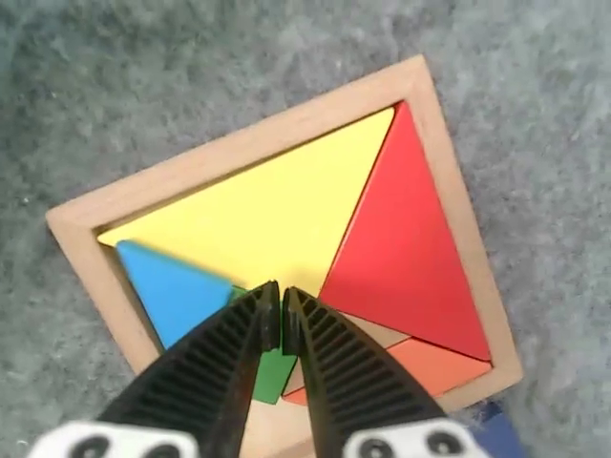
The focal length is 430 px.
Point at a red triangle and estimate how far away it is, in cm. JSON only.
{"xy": [395, 276], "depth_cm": 14.3}
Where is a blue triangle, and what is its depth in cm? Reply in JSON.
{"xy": [181, 295], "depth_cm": 12.8}
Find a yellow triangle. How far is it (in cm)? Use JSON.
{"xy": [272, 221], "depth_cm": 13.4}
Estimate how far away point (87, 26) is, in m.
0.124
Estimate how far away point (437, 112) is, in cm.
13.4
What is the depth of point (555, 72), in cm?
14.8
